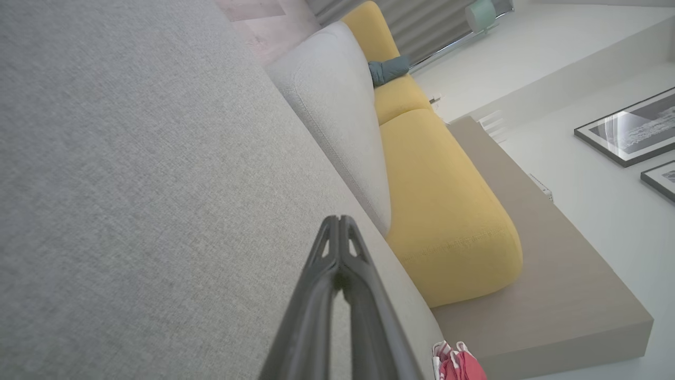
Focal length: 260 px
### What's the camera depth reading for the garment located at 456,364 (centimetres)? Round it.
47

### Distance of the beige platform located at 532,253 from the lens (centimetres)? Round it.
90

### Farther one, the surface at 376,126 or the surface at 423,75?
surface at 423,75

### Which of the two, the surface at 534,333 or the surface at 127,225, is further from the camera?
surface at 534,333

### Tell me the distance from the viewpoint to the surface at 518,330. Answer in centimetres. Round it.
76

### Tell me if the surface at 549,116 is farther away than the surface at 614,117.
yes

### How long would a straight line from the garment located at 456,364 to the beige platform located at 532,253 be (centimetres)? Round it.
65

